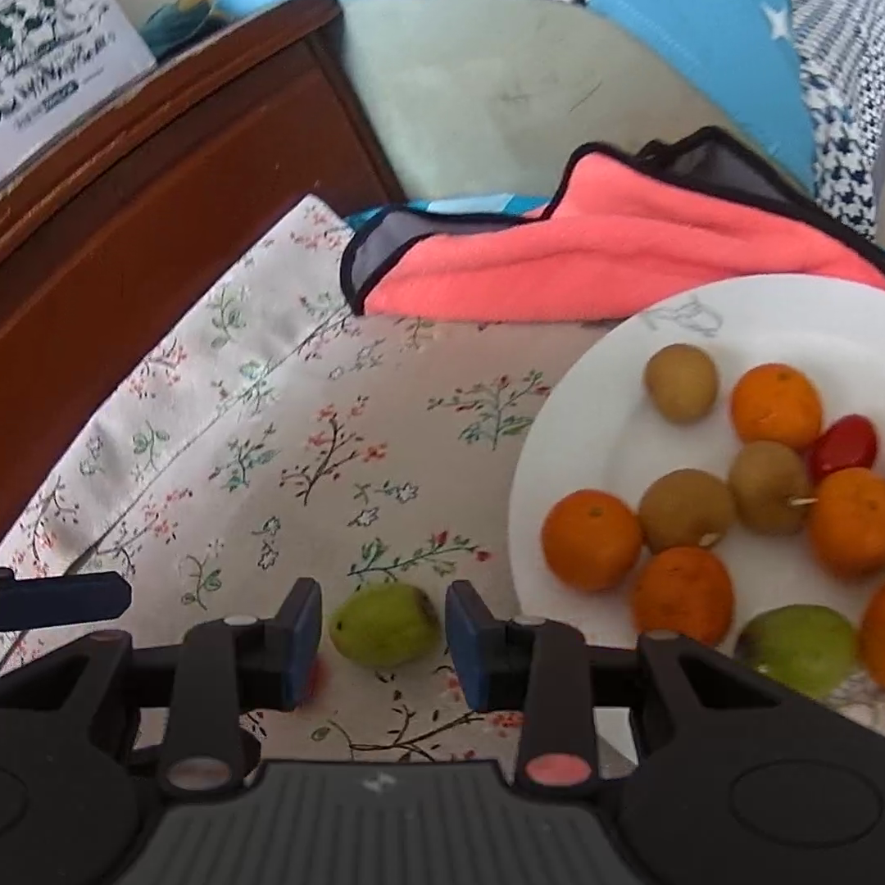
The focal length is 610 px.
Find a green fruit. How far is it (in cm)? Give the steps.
Position in the image: (388, 625)
Endpoints: (335, 646), (432, 606)
Span in pixels = √((432 − 335)² + (646 − 606)²) = 105 px
Actual span ≈ 3.5 cm
Depth = focal length × actual span ÷ span in pixels = 610 × 3.5 ÷ 105 = 20.3 cm
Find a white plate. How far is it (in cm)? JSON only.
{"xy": [884, 359], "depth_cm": 16.9}
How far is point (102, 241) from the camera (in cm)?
32.0
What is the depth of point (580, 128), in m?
0.309
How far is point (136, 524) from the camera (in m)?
0.315
